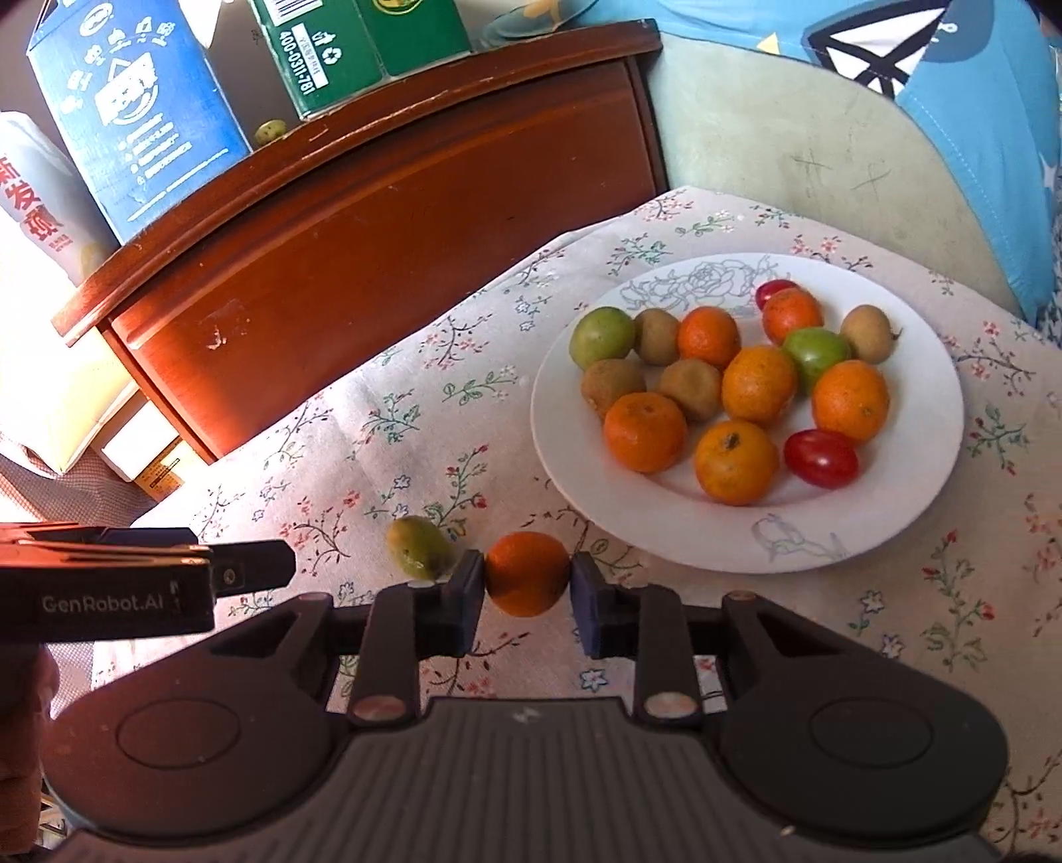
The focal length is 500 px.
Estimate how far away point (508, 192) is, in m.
0.329
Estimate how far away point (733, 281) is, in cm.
25.3
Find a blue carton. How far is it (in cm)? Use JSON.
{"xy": [149, 166], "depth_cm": 25.5}
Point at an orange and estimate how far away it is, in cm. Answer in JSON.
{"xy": [849, 397], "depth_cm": 15.2}
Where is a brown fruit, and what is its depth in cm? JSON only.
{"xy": [691, 382], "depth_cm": 19.2}
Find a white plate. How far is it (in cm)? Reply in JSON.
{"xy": [802, 526], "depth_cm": 14.9}
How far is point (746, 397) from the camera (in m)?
0.175
